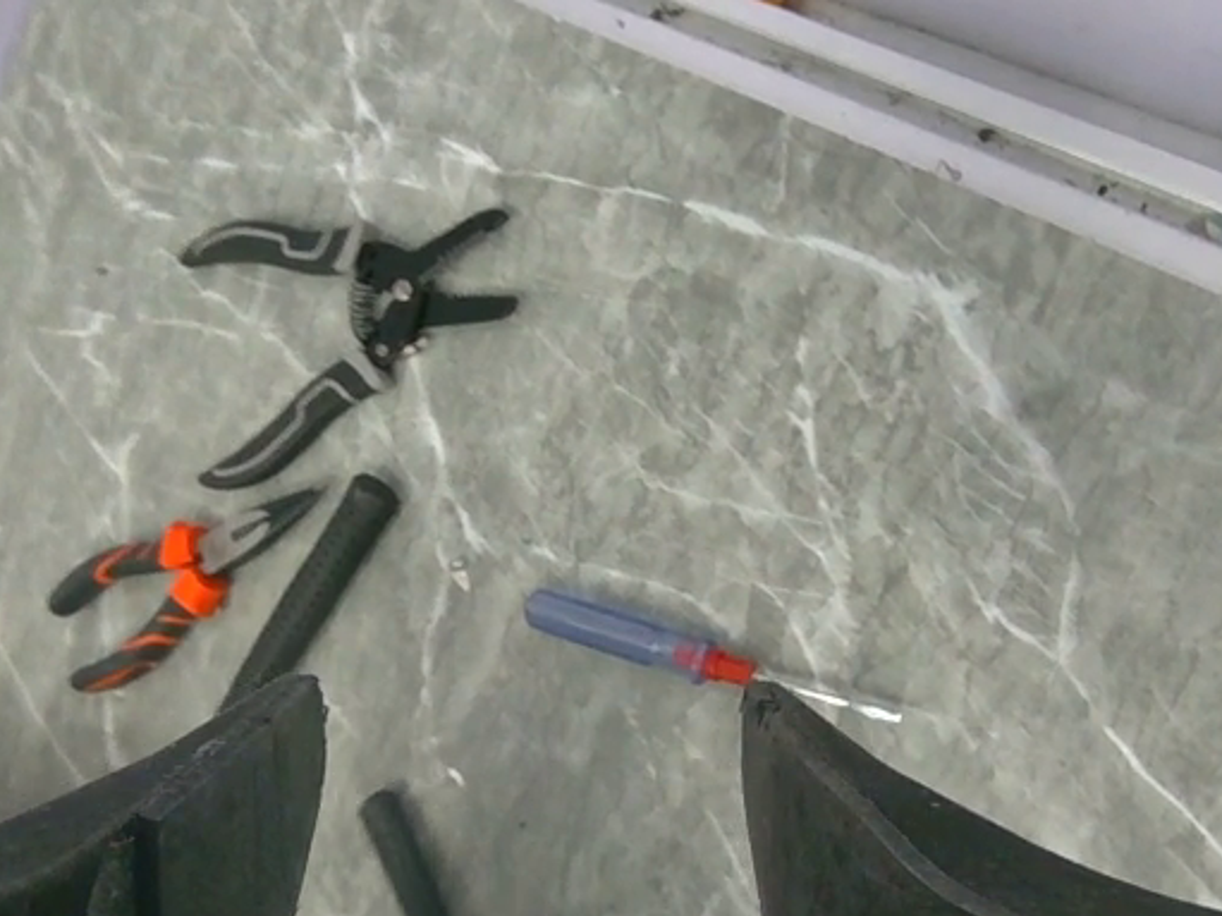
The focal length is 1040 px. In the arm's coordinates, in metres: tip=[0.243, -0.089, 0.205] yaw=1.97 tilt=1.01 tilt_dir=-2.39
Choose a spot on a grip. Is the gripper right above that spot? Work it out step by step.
Grip: at (388, 823)
Going straight down, the gripper lands at: (859, 659)
Error right in the picture: about -0.174 m
Error up in the picture: about -0.065 m
Picture right, in the arm's axes = (cos(yaw), sin(yaw)) = (cos(1.97), sin(1.97)) = (-0.389, 0.921)
Picture up, in the arm's axes = (-sin(yaw), cos(yaw)) = (-0.921, -0.389)
Move = error right * picture right + error up * picture up = -0.174 * (-0.389, 0.921) + (-0.065) * (-0.921, -0.389) = (0.128, -0.135) m
Target = tip + move = (0.243, -0.089) + (0.128, -0.135) = (0.371, -0.224) m
Distance to move = sqrt(0.128^2 + (-0.135)^2) = 0.186 m
Lined up (within 0.02 m)? 0.186 >= 0.02, so no
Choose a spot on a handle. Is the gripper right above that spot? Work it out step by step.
Handle: at (355, 381)
Going straight down, the gripper lands at: (859, 659)
Error right in the picture: about -0.191 m
Error up in the picture: about 0.106 m
Picture right, in the arm's axes = (cos(yaw), sin(yaw)) = (cos(1.97), sin(1.97)) = (-0.389, 0.921)
Picture up, in the arm's axes = (-sin(yaw), cos(yaw)) = (-0.921, -0.389)
Move = error right * picture right + error up * picture up = -0.191 * (-0.389, 0.921) + 0.106 * (-0.921, -0.389) = (-0.023, -0.217) m
Target = tip + move = (0.243, -0.089) + (-0.023, -0.217) = (0.220, -0.306) m
Distance to move = sqrt((-0.023)^2 + (-0.217)^2) = 0.218 m
Lined up (within 0.02 m)? 0.218 >= 0.02, so no
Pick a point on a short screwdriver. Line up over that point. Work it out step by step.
Short screwdriver: at (594, 623)
Going straight down, the gripper lands at: (859, 659)
Error right in the picture: about -0.085 m
Error up in the picture: about 0.011 m
Picture right, in the arm's axes = (cos(yaw), sin(yaw)) = (cos(1.97), sin(1.97)) = (-0.389, 0.921)
Picture up, in the arm's axes = (-sin(yaw), cos(yaw)) = (-0.921, -0.389)
Move = error right * picture right + error up * picture up = -0.085 * (-0.389, 0.921) + 0.011 * (-0.921, -0.389) = (0.023, -0.083) m
Target = tip + move = (0.243, -0.089) + (0.023, -0.083) = (0.266, -0.172) m
Distance to move = sqrt(0.023^2 + (-0.083)^2) = 0.086 m
Already lined up (within 0.02 m)? 0.086 >= 0.02, so no
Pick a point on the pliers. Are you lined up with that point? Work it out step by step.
Pliers: at (402, 304)
Going straight down, the gripper lands at: (859, 659)
Error right in the picture: about -0.169 m
Error up in the picture: about 0.133 m
Picture right, in the arm's axes = (cos(yaw), sin(yaw)) = (cos(1.97), sin(1.97)) = (-0.389, 0.921)
Picture up, in the arm's axes = (-sin(yaw), cos(yaw)) = (-0.921, -0.389)
Move = error right * picture right + error up * picture up = -0.169 * (-0.389, 0.921) + 0.133 * (-0.921, -0.389) = (-0.057, -0.207) m
Target = tip + move = (0.243, -0.089) + (-0.057, -0.207) = (0.186, -0.296) m
Distance to move = sqrt((-0.057)^2 + (-0.207)^2) = 0.215 m
Lined up (within 0.02 m)? 0.215 >= 0.02, so no
